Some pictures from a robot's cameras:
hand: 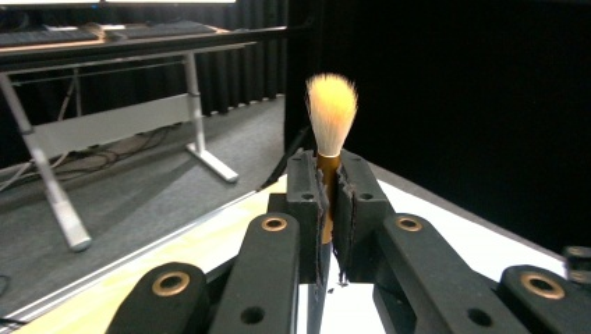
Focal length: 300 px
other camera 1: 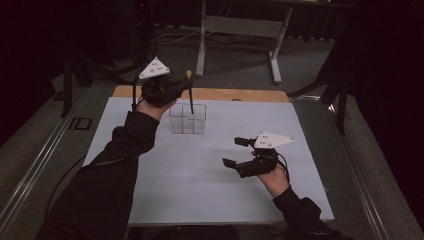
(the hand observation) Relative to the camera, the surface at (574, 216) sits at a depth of 85.0 centimeters.
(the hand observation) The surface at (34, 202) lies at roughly 146.0 centimeters from the camera.
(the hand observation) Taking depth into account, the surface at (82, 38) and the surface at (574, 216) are 161.1 centimeters apart.
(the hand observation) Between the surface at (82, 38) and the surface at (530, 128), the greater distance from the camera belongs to the surface at (82, 38).
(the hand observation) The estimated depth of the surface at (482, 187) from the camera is 100.0 centimeters.
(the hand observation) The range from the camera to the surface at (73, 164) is 174.1 centimeters.
